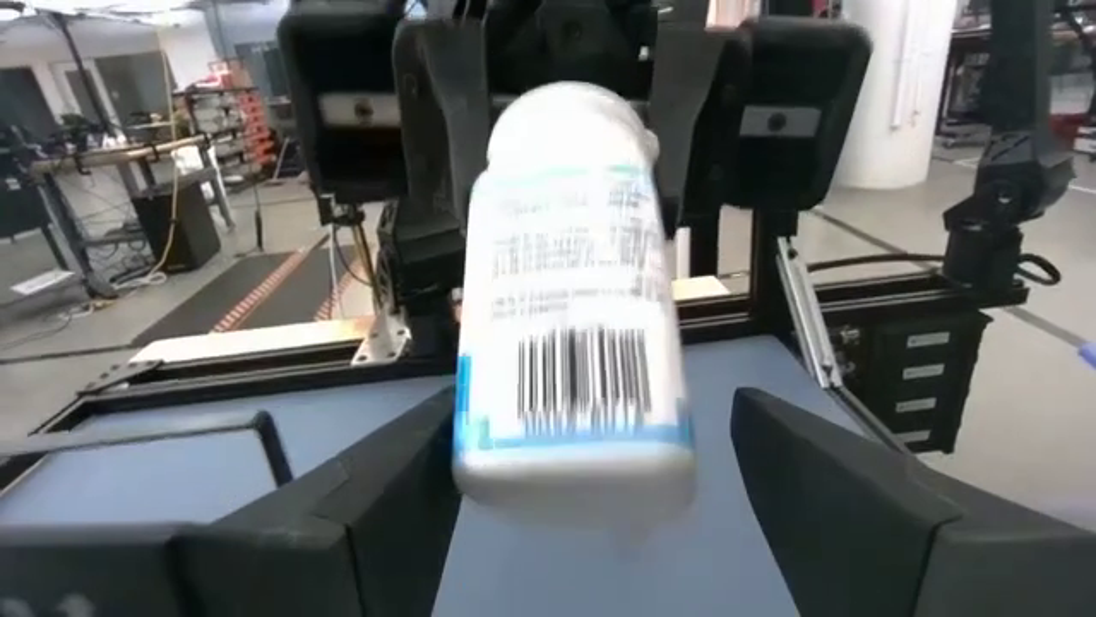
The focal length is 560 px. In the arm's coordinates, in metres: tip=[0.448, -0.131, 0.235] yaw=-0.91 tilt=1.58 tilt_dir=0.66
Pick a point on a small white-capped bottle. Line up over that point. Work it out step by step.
Small white-capped bottle: at (572, 444)
Where the gripper would land: (604, 410)
Error right in the image ~ -0.006 m
Error up in the image ~ -0.028 m
Image right, in the arm's axes = (cos(yaw), sin(yaw)) = (cos(-0.91), sin(-0.91)) = (0.614, -0.790)
Image up, in the arm's axes = (-sin(yaw), cos(yaw)) = (0.790, 0.614)
Move = error right * image right + error up * image up = -0.006 * (0.614, -0.790) + (-0.028) * (0.790, 0.614) = (-0.026, -0.012) m
Target = tip + move = (0.448, -0.131) + (-0.026, -0.012) = (0.422, -0.143) m
Distance to move = sqrt((-0.026)**2 + (-0.012)**2) = 0.029 m
Lined up to begin with (within 0.02 m)? 0.029 >= 0.02, so no
